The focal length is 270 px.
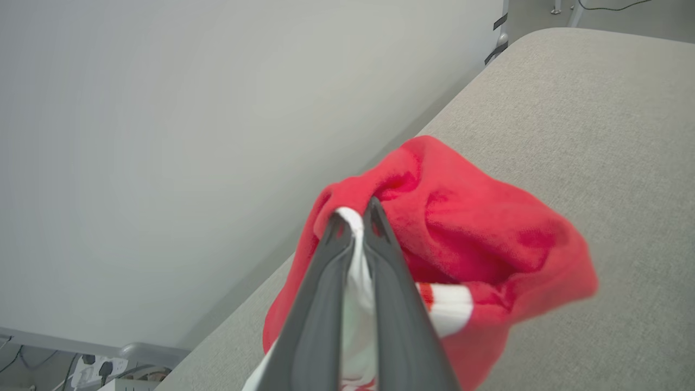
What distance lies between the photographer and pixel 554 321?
0.226 m

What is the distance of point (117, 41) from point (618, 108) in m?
0.644

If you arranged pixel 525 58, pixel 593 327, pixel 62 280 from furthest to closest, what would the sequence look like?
pixel 525 58, pixel 62 280, pixel 593 327

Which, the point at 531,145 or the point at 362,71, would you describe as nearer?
the point at 531,145

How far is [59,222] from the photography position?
0.351 meters

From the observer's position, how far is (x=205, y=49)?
34.4 centimetres

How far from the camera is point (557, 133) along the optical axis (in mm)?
351

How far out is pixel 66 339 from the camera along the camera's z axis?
0.428 m

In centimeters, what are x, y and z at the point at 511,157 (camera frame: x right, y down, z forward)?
(21.9, -3.9, 34.8)

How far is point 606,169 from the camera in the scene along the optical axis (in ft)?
0.979

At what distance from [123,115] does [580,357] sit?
1.793ft

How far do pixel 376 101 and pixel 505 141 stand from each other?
0.945 feet

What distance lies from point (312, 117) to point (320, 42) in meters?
0.129

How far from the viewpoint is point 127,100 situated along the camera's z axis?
1.063ft

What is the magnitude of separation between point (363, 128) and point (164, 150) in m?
0.382

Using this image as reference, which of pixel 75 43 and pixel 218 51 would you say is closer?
pixel 75 43

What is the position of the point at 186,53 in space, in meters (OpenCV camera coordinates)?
(-0.205, -0.171, 0.334)

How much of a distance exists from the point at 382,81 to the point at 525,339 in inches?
19.27

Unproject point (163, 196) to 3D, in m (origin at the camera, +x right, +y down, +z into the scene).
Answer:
(-0.293, 0.015, 0.419)

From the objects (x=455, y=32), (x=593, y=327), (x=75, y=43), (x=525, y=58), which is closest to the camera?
(x=593, y=327)

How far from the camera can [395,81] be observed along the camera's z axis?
576 mm

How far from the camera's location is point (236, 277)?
60.3cm

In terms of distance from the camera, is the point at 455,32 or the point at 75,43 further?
the point at 455,32
